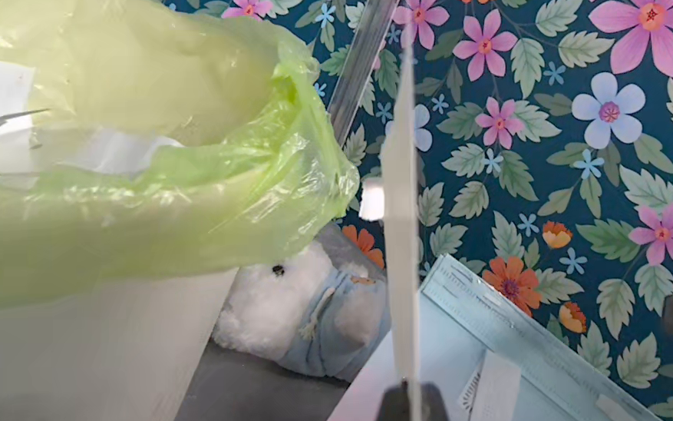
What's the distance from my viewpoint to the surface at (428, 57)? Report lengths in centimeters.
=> Somewhere near 76.7 centimeters.
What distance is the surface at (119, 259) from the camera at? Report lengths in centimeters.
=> The camera is 20.9 centimeters from the surface at (119, 259).
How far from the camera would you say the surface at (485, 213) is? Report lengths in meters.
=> About 0.748 meters.
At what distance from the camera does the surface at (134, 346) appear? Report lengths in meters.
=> I'd say 0.268 meters.
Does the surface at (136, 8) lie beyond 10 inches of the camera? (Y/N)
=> Y.
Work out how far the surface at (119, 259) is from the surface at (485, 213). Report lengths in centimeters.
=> Estimated: 61.6 centimeters.
